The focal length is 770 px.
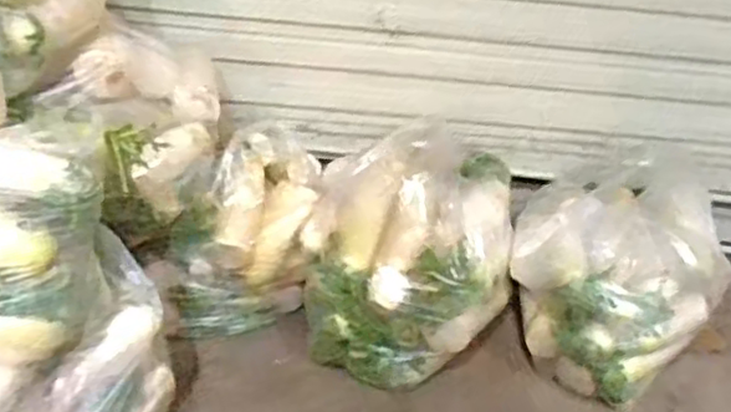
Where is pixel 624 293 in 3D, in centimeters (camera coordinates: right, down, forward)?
(43.0, 14.5, 125.0)

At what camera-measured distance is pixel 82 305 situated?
95.0cm

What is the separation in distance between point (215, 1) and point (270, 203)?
536mm

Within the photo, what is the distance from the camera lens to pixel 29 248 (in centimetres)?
86.9

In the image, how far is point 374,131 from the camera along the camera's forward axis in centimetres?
179.1

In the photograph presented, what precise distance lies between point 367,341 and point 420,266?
16.2 cm

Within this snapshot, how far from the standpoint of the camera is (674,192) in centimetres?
138.8

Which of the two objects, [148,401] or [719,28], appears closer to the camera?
[148,401]

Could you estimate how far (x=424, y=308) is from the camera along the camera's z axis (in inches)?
48.77

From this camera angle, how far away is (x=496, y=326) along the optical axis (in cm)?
147.4

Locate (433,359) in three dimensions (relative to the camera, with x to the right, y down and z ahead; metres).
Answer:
(0.120, 0.267, 1.346)

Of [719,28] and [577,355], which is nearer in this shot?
[577,355]

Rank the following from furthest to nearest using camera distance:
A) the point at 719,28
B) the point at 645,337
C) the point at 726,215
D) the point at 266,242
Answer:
the point at 726,215
the point at 719,28
the point at 266,242
the point at 645,337

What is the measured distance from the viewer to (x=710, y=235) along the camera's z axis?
1374 millimetres

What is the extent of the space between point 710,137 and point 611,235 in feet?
1.80

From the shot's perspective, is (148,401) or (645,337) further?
(645,337)

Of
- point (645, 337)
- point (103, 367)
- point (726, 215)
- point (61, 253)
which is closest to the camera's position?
point (61, 253)

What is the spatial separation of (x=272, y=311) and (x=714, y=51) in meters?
1.04

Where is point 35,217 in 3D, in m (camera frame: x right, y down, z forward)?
(-0.355, 0.012, 0.872)

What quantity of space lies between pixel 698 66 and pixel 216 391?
1185 mm

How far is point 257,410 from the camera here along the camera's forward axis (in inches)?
52.95

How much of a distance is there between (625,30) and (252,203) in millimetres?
898

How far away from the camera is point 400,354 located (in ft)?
4.34
